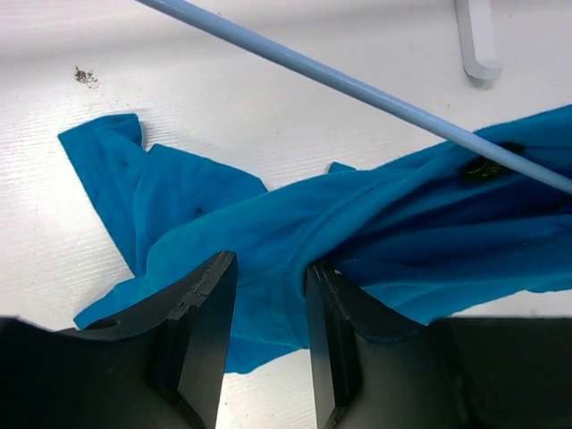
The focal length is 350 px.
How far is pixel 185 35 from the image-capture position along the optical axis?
0.336 metres

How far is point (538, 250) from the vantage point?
0.346 feet

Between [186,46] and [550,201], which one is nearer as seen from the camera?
[550,201]

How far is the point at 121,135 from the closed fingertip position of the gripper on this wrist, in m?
0.197

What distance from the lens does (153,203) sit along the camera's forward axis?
0.288 metres

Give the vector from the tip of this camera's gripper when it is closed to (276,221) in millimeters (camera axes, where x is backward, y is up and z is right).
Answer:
(-6, 16, 3)

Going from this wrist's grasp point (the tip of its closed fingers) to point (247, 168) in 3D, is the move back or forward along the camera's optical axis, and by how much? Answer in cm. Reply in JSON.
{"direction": "forward", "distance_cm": 19.9}

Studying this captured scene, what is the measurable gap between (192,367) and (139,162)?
0.770 feet

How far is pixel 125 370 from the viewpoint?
51 millimetres

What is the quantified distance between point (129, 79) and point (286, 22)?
6.60 inches

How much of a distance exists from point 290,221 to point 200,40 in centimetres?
27.0

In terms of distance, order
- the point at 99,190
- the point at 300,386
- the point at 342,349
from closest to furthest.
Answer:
the point at 342,349
the point at 99,190
the point at 300,386

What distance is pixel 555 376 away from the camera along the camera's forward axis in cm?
3.0

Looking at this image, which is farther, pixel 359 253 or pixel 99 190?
pixel 99 190

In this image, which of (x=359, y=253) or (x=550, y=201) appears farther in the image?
(x=359, y=253)

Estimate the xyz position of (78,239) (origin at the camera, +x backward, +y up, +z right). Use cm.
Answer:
(-31.4, -1.7, -18.5)

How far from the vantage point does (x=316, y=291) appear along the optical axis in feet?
0.343

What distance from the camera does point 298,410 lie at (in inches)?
14.12

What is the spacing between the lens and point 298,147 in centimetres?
36.0

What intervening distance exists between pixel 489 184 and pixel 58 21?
376 millimetres

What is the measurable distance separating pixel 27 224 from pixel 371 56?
37.7 centimetres

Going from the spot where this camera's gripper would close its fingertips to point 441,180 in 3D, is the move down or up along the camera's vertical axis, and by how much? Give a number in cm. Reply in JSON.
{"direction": "up", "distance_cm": 2.9}

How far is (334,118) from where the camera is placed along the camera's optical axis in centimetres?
36.9

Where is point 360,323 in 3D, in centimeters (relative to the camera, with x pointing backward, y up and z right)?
(-7.3, -2.2, 1.6)

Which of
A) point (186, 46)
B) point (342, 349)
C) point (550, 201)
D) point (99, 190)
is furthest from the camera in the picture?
point (186, 46)

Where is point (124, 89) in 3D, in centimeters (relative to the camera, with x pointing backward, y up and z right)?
(-32.4, 12.1, -14.7)

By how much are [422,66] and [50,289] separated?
0.442 m
